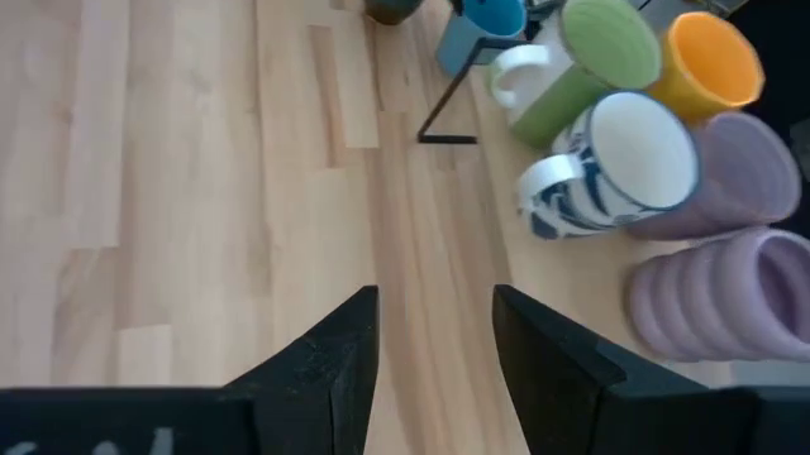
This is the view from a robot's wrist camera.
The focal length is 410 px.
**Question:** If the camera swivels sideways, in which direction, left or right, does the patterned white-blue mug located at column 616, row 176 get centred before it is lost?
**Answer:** right

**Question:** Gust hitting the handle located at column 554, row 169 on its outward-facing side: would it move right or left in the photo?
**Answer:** left

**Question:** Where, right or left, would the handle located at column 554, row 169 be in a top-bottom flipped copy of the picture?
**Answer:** right

